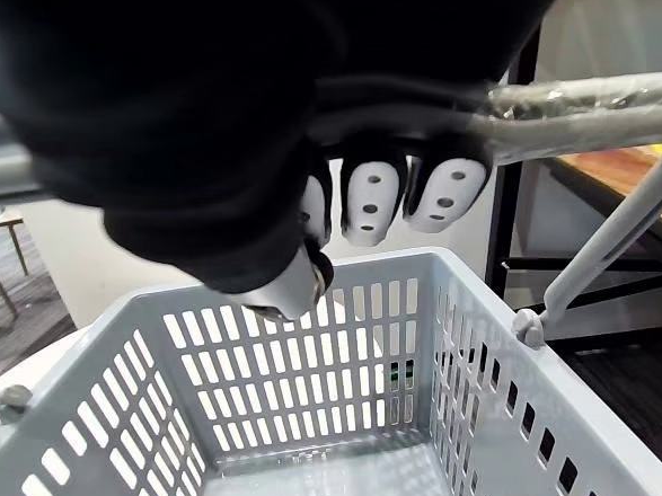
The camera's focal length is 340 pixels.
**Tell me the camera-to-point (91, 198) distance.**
2.7 in

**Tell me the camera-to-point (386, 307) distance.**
11.3 in

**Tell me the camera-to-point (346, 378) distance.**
13.1 in

